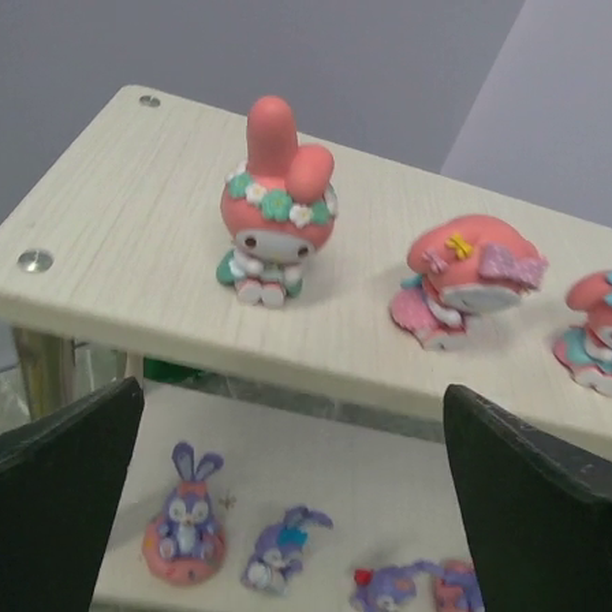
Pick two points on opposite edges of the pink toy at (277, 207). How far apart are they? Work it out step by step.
Physical size ≈ 6.4 cm
Edge pixels: (245, 302), (299, 147)
Size in pixels = √((299 − 245)² + (302 − 147)²) = 164 px
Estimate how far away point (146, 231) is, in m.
0.233
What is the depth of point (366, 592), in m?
0.420
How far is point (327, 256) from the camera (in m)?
0.258
